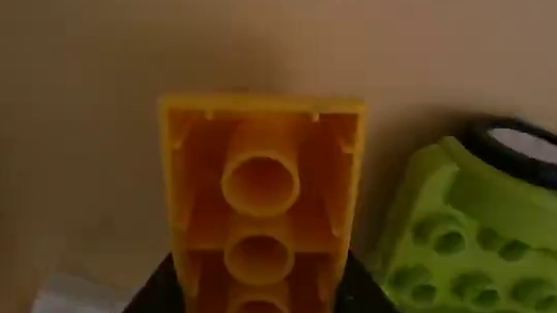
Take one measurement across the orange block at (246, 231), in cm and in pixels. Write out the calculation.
Physical size ≈ 3.2 cm
Endpoints: (171, 231), (350, 231)
Size in the image = 350 − 171 = 179 px
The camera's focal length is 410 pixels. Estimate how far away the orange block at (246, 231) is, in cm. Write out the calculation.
Distance = focal length × physical size ÷ size in the image = 410 × 3.2 ÷ 179 = 7.3 cm
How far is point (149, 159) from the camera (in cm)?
11.1
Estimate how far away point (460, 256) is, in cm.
9.6
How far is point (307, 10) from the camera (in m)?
0.094
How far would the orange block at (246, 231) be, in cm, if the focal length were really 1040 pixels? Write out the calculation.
Distance = focal length × physical size ÷ size in the image = 1040 × 3.2 ÷ 179 = 18.6 cm
